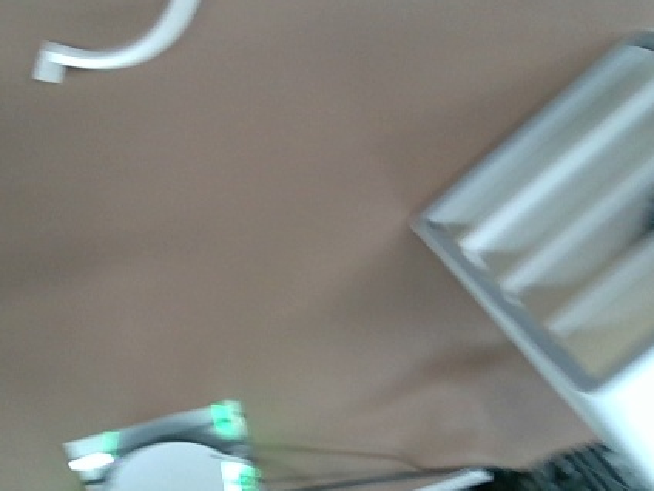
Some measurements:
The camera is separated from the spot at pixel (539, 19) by 56.7 centimeters.
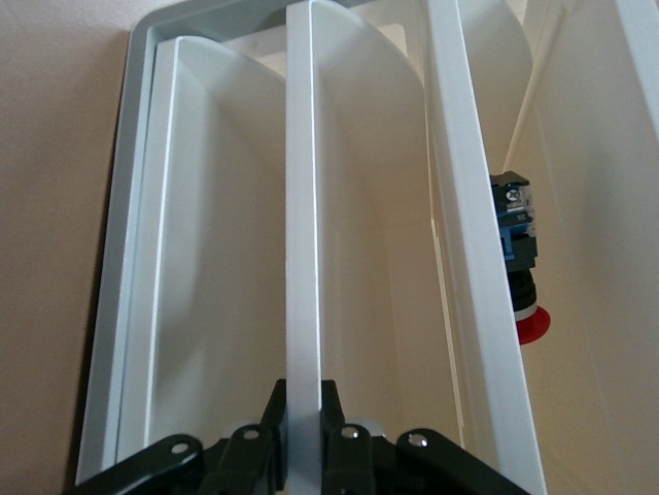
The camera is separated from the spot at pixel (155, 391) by 15.9 centimeters.
